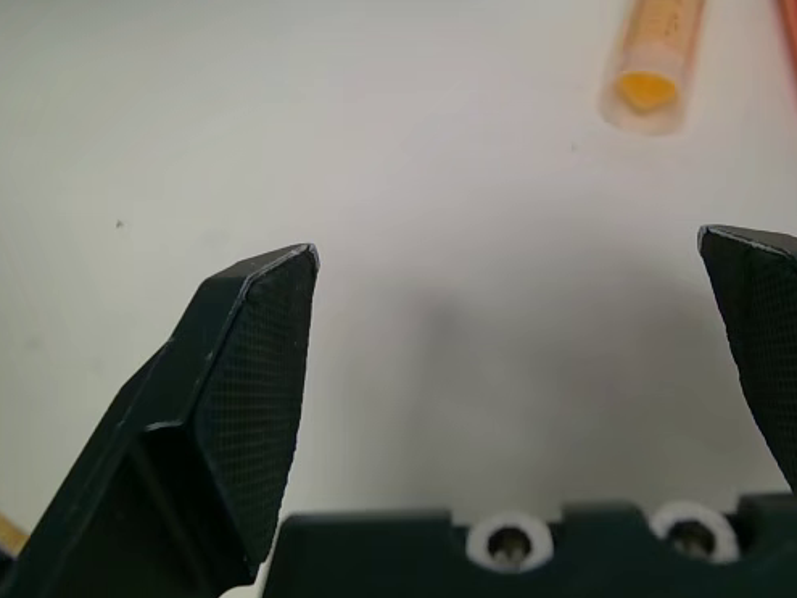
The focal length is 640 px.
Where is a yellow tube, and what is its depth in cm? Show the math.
Position in the image: (662, 16)
Edges: (633, 3), (702, 20)
Apparent size = √((702 − 633)² + (20 − 3)²) = 71 px
Physical size ≈ 2.5 cm
Depth = focal length × physical size / apparent size = 640 × 2.5 / 71 = 22.5 cm
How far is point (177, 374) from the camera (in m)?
0.063
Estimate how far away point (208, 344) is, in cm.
6.6
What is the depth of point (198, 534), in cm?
6.6
